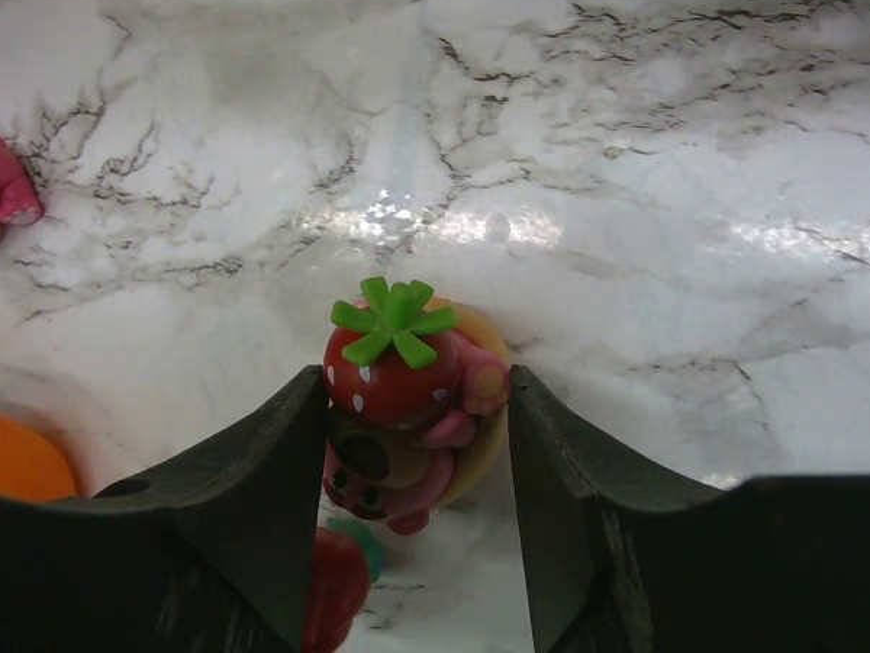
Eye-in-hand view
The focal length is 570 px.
**If you want to line up with the orange ball, is it a left or a right move?**
Left

**Is the closest approach of the TCP's axis to the marble within 4 cm? True or false?**
False

**Can you tell me the distance from the gripper's fingers to the red toy @ (6, 196), in centimeters?**
About 17 cm

**Along the line the hand is pointing, how far ahead of the fingertips does the marble lie, in centimeters?**
About 5 cm

